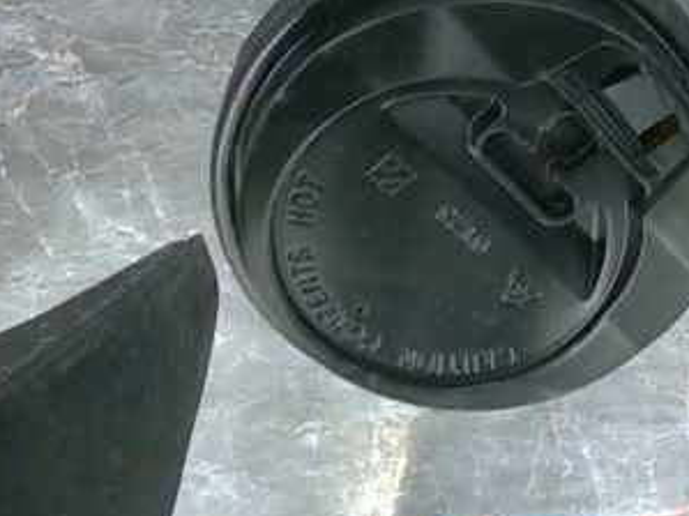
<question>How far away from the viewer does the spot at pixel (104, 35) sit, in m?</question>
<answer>Approx. 0.273 metres</answer>
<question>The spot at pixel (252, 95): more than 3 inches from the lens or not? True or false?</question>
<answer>True</answer>
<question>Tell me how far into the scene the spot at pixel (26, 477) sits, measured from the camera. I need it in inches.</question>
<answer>Approx. 3.9 inches</answer>
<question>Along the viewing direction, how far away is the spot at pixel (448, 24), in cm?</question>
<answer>Approx. 14.3 centimetres</answer>
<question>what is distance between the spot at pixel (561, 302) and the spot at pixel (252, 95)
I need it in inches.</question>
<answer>Approx. 2.4 inches</answer>
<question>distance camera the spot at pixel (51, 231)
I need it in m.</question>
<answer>Approx. 0.305 metres</answer>
